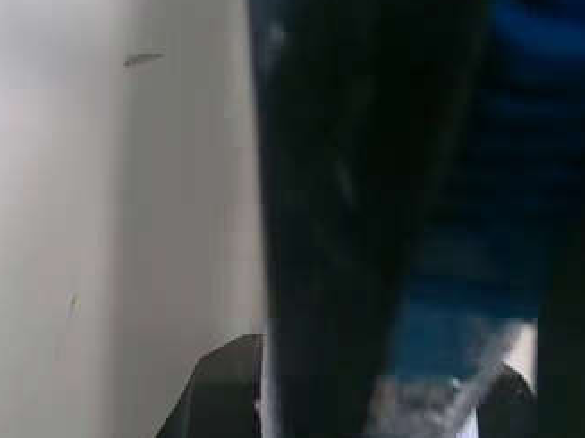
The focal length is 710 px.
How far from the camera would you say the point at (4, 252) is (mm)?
116 mm
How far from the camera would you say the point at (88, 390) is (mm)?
103 mm
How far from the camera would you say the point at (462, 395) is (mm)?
60 mm
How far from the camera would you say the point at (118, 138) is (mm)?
130 mm
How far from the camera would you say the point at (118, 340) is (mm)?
108 mm
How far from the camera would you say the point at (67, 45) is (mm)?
143 mm
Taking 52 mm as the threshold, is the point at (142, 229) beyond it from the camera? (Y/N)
Y
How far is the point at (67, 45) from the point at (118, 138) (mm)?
27 mm
